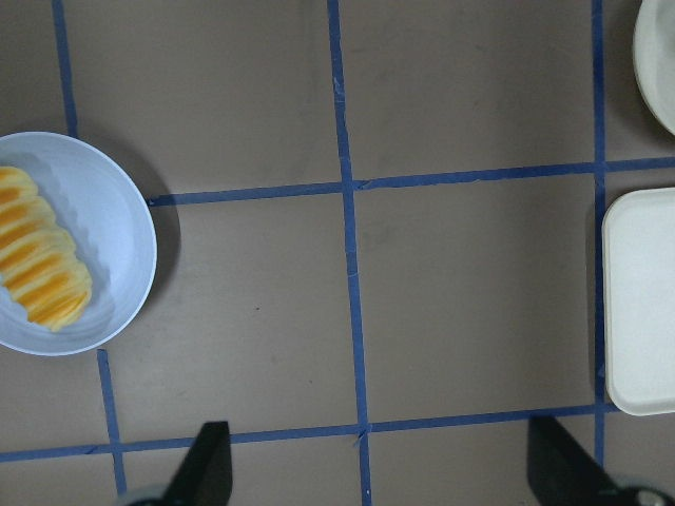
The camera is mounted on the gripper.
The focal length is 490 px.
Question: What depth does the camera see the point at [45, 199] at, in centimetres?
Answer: Approx. 44.7 centimetres

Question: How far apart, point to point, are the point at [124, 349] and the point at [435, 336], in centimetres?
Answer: Approx. 30.1 centimetres

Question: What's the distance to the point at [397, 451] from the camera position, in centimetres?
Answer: Approx. 49.5 centimetres

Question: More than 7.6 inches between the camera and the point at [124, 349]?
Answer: Yes

